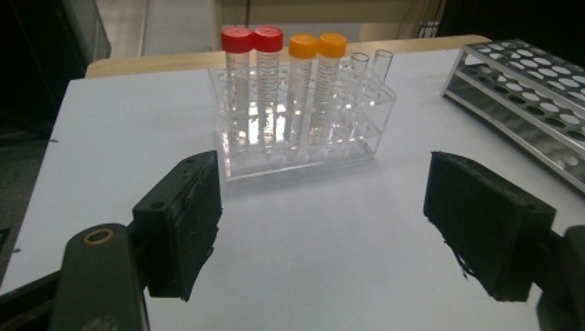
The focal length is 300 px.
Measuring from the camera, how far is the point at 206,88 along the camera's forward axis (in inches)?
15.10

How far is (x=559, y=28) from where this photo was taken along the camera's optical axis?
1019 mm

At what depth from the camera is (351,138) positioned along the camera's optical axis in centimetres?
28.7

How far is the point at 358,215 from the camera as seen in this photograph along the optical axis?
0.841ft

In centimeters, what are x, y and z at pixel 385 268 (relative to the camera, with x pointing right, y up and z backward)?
(7.0, -7.6, -22.3)

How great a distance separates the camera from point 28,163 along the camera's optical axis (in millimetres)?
1178

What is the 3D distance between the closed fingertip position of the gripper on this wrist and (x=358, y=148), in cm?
19.7

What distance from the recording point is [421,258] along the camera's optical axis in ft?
0.759

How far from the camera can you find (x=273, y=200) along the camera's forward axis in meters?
0.260

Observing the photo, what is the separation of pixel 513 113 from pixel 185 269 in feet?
1.331

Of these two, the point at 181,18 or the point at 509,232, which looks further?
the point at 181,18

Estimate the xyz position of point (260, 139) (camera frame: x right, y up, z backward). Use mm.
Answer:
(-28, 23, -263)

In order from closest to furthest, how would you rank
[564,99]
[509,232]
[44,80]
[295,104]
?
[509,232] → [295,104] → [564,99] → [44,80]

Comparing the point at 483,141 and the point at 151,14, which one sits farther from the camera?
the point at 151,14

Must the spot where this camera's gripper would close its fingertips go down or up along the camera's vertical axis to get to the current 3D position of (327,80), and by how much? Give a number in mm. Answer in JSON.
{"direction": "up", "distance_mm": 69}

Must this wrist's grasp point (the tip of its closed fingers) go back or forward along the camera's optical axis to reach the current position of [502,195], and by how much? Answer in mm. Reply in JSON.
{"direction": "back", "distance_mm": 41}

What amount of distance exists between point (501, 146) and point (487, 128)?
1.33 inches

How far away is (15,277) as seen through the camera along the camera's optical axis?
0.194m

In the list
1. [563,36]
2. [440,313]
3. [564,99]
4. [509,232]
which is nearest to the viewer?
[509,232]

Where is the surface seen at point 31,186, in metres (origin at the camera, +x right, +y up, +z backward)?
(-0.964, -0.078, -1.097)

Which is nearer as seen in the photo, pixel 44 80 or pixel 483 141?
pixel 483 141

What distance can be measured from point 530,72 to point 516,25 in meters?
1.113

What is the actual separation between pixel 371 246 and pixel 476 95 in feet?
0.892

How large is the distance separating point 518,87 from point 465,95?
5.5cm

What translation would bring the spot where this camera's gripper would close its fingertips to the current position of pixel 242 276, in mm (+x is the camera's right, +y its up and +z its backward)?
(-45, -75, -97)

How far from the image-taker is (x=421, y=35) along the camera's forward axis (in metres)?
1.858

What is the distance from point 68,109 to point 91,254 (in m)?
0.354
